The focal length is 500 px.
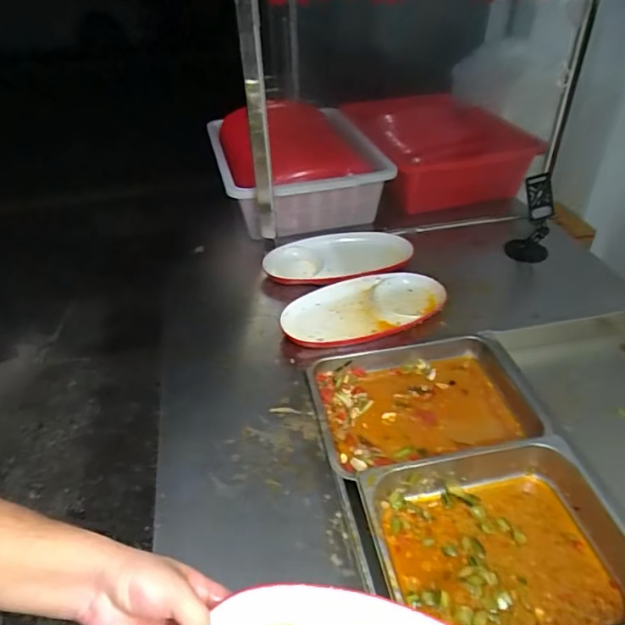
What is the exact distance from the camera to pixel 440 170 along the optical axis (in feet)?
3.832

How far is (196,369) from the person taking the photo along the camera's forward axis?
0.886m

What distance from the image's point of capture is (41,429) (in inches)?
68.03

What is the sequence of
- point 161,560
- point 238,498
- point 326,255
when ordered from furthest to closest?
1. point 326,255
2. point 238,498
3. point 161,560

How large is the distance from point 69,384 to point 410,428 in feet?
5.093

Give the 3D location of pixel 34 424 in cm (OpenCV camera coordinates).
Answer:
(-97.0, 39.1, 173.7)

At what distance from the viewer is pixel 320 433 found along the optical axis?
0.771 metres

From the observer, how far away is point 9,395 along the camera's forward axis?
6.200 feet

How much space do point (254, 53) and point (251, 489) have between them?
2.641ft

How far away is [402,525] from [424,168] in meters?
0.804

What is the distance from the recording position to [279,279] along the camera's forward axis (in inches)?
42.46

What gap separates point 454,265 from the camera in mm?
1147

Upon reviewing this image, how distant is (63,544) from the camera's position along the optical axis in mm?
391

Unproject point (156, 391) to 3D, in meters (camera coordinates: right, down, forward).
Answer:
(-0.576, 0.292, 1.837)

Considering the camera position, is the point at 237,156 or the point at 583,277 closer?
the point at 583,277

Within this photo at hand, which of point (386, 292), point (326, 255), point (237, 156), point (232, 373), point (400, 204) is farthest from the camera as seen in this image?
point (237, 156)

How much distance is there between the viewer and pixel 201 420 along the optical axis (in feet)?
2.638

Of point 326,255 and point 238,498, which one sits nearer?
point 238,498

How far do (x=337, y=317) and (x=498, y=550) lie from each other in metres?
0.486

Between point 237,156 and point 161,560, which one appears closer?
point 161,560

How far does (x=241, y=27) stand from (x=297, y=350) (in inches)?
23.63

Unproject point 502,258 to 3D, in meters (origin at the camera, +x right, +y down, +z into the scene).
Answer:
(0.435, -0.123, 1.140)

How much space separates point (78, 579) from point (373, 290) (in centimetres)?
76.2
